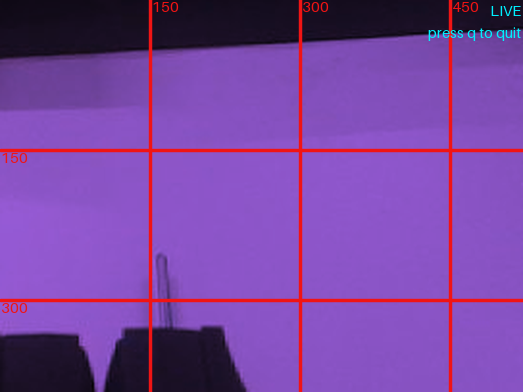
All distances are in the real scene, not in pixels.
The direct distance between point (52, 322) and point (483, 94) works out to 0.36 meters.
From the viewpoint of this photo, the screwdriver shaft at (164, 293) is 0.46 meters away.
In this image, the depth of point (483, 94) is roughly 0.67 meters.
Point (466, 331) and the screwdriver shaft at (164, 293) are 0.14 meters apart.
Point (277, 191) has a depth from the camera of 0.55 meters.
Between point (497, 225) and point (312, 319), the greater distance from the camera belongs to point (497, 225).
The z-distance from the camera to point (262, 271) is 0.49 meters.
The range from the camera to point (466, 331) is 0.46 meters.
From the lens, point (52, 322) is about 0.44 meters away.
